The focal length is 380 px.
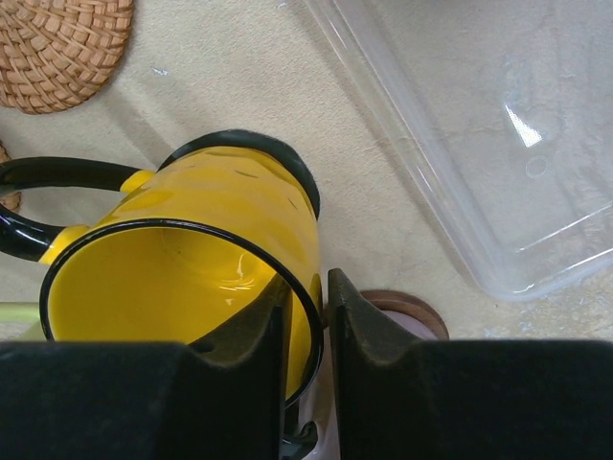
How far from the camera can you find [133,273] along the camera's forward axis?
5.99 inches

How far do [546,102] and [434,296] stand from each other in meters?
0.11

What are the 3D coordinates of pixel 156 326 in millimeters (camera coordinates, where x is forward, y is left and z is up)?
(158, 66, -39)

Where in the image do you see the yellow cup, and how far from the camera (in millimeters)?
[182, 278], 186 millimeters

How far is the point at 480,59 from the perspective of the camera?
0.517 feet

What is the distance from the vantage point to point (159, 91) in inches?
6.53

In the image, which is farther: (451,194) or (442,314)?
(442,314)

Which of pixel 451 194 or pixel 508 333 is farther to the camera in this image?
pixel 508 333

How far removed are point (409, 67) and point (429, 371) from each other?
0.496 feet

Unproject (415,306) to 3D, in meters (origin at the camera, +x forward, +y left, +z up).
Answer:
(0.214, -0.058, -0.040)

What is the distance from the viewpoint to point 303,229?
13.9cm

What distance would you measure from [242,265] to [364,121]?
0.310 feet

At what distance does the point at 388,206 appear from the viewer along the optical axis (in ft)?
0.63

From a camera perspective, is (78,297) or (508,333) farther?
(508,333)

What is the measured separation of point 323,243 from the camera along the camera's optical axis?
202 millimetres

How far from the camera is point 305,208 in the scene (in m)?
0.16

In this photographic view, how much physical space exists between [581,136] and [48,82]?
23.9cm

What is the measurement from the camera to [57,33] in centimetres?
15.0

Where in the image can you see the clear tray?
[460, 144]
